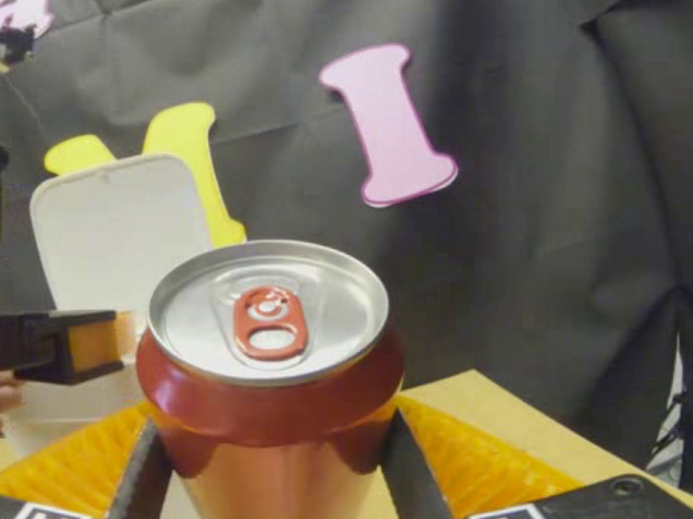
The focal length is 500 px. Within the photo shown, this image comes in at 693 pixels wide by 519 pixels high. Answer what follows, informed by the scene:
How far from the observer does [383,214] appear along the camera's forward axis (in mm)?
767

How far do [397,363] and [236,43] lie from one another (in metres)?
0.83

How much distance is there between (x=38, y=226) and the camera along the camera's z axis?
428mm

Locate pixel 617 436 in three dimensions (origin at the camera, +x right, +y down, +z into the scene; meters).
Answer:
(0.533, 0.410, 0.779)

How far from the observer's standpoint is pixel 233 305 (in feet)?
0.35

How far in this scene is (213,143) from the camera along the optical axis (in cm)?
77.2

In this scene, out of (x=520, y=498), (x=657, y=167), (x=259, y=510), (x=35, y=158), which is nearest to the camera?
(x=520, y=498)

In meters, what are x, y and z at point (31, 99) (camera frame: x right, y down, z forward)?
(-0.626, -0.345, 0.768)

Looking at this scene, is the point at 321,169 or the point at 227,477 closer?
the point at 227,477

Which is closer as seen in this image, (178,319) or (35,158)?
(178,319)

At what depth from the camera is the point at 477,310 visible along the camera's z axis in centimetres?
80.3

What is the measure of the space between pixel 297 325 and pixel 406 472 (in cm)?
5.4

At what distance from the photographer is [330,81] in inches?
29.67

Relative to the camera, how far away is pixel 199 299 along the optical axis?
0.353 ft

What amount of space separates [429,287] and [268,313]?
70.6 centimetres

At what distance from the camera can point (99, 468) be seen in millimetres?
95

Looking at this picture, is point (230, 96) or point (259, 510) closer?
point (259, 510)

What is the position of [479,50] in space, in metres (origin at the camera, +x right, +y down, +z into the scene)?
(0.240, -0.394, 0.742)

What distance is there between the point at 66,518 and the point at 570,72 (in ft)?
2.91

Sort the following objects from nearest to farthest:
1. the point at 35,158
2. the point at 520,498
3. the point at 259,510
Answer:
the point at 520,498
the point at 259,510
the point at 35,158

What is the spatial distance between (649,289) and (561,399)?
26.8cm

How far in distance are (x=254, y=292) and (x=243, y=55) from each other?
0.80 m

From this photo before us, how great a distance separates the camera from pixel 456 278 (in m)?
0.79
